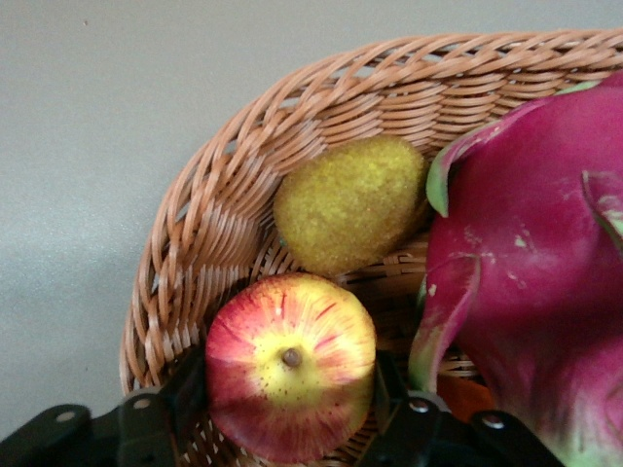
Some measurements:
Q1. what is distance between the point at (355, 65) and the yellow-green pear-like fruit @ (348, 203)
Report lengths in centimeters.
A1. Approximately 5.1 cm

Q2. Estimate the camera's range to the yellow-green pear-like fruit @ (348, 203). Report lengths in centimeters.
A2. Approximately 13.9 cm

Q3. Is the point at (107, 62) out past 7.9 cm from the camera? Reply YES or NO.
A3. YES

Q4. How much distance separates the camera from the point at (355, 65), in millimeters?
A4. Approximately 138 mm

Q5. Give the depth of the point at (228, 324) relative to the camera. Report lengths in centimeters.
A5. Approximately 13.9 cm

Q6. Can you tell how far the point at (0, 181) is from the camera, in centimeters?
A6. Approximately 19.2 cm

